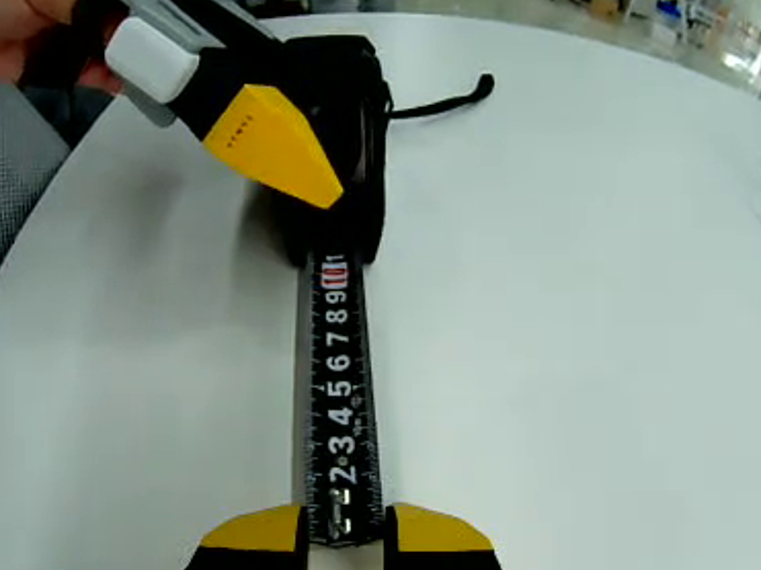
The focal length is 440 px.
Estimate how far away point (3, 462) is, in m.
0.13
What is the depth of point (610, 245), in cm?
20.2
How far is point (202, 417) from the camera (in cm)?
15.3
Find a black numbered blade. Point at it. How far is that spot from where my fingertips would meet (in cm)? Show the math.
Where the fingertips would meet: pixel (362, 487), depth ≈ 12.5 cm
Black numbered blade: pixel (345, 495), depth ≈ 11.2 cm
Ahead = object depth − fingertip depth = 11.2 − 12.5 = -1.3 cm
Right of the fingertips ≈ -0.5 cm
Down from the fingertips ≈ -0.4 cm
Distance = √(ahead² + right² + down²) = √((-1.3)² + (-0.5)² + (-0.4)²) = 1.4 cm
